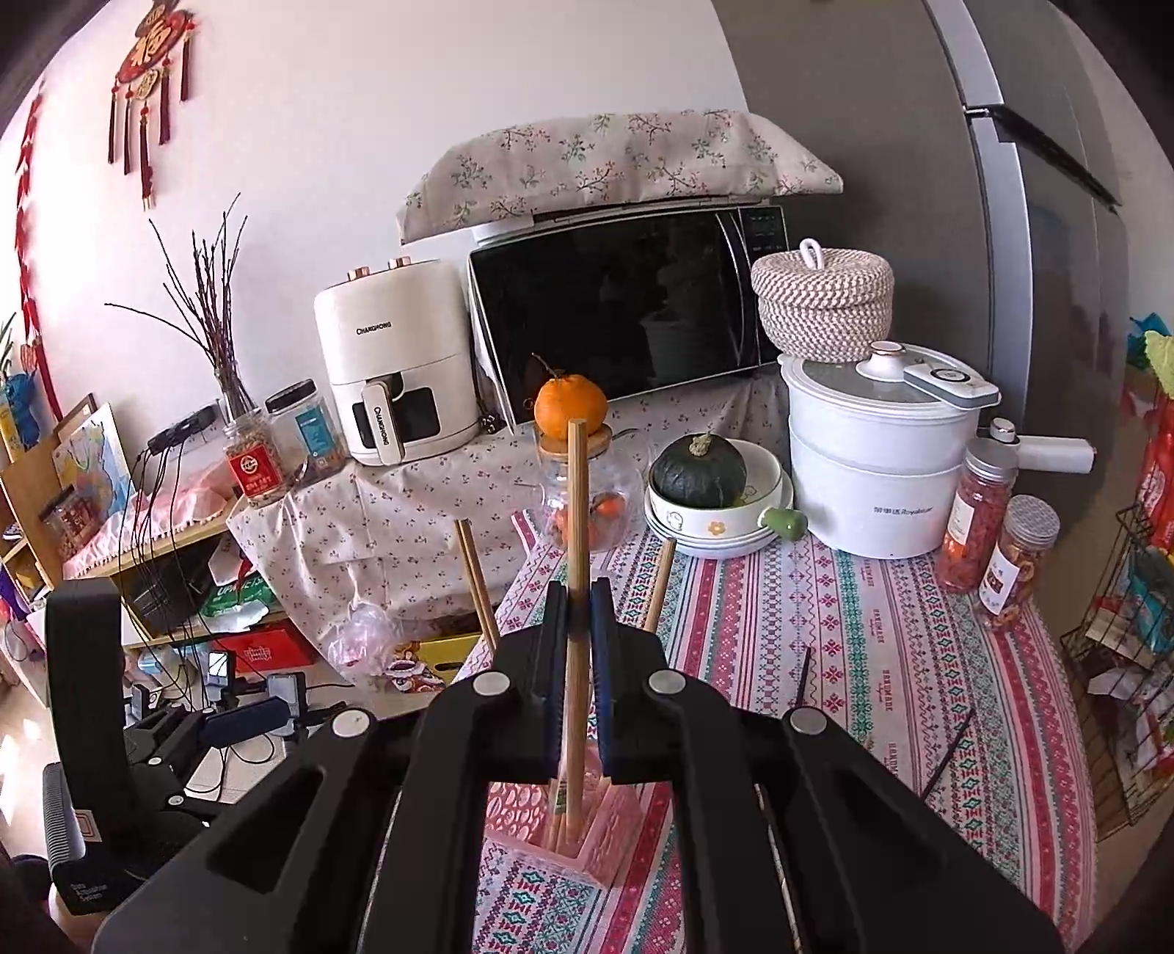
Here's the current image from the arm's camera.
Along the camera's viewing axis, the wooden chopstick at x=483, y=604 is 22.3 centimetres out.
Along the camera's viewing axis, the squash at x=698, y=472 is 45.2 centimetres out.
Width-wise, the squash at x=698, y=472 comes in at 10.3 centimetres.
